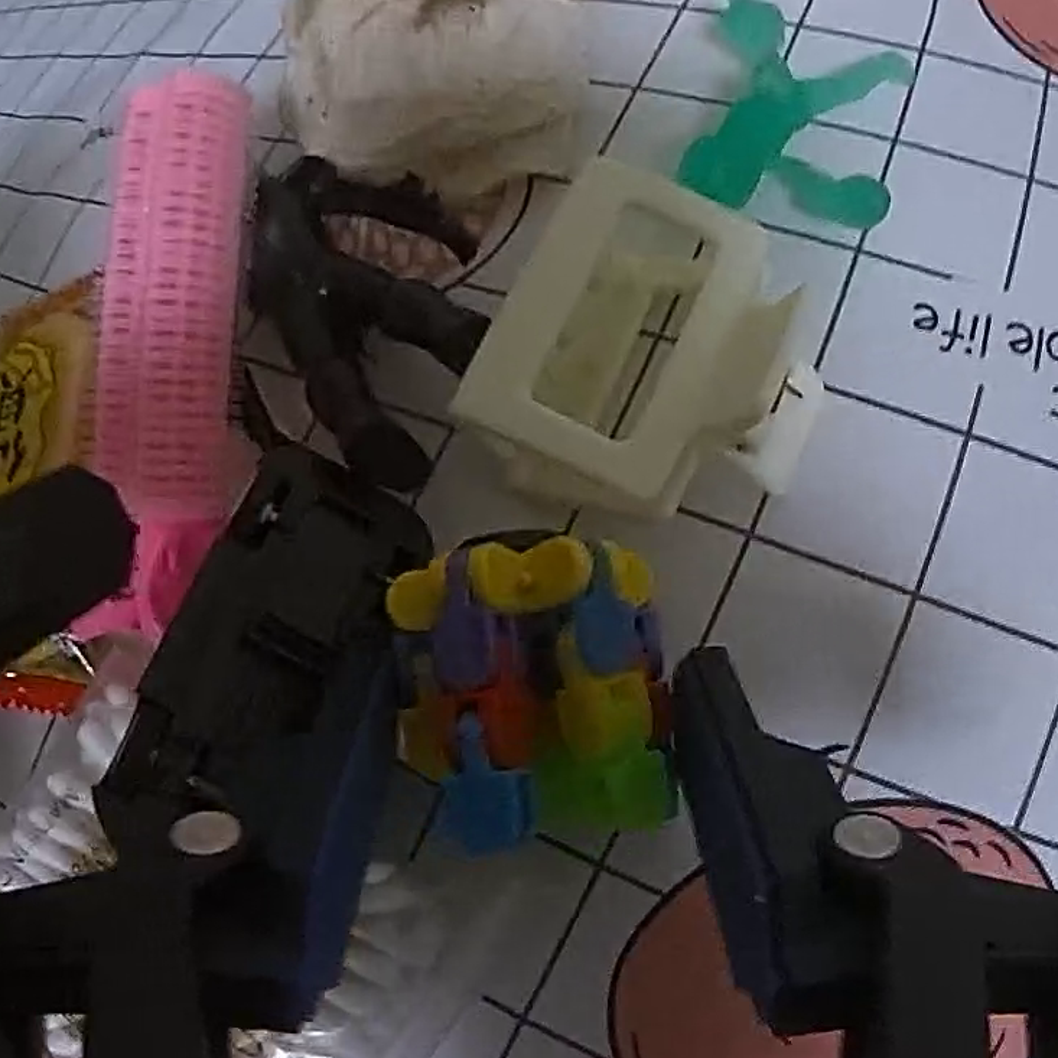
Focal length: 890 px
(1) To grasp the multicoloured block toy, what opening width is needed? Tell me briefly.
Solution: About 3.3 cm.
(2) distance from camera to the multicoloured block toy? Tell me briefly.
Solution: About 11.0 cm.
